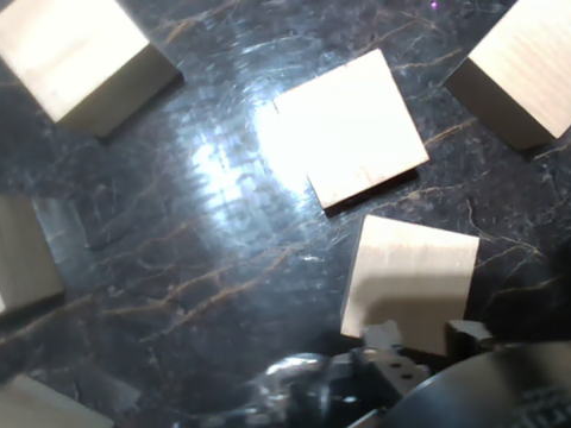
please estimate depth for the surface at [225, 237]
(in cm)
Its depth is about 32.5 centimeters.
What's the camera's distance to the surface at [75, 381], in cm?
I'd estimate 33.1 centimeters.
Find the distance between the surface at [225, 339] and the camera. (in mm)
Approximately 325 millimeters.
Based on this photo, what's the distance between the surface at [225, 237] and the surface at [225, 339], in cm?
That's roughly 6.1 centimeters.
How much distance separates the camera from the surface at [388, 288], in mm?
Depth: 261 millimeters.
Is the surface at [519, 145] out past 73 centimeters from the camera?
Nope
